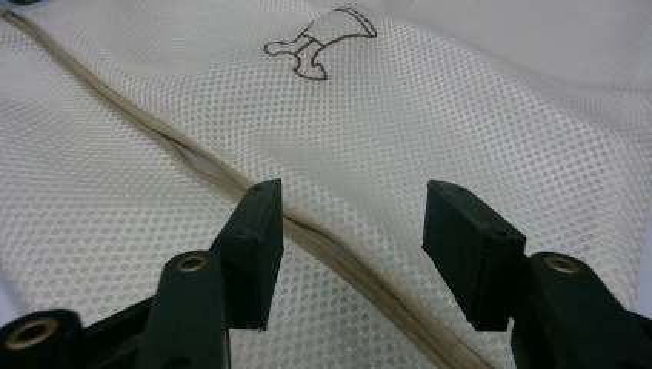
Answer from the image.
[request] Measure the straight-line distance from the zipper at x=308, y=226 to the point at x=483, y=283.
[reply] around 8.2cm
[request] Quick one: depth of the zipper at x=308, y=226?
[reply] around 14.4cm
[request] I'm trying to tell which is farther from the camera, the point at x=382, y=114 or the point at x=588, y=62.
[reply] the point at x=588, y=62
